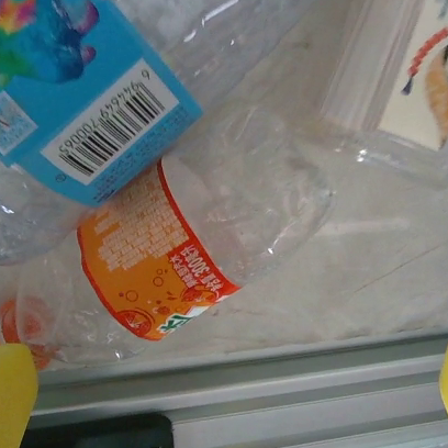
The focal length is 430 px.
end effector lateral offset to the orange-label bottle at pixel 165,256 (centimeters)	2.3 left
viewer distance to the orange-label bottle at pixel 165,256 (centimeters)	14.1
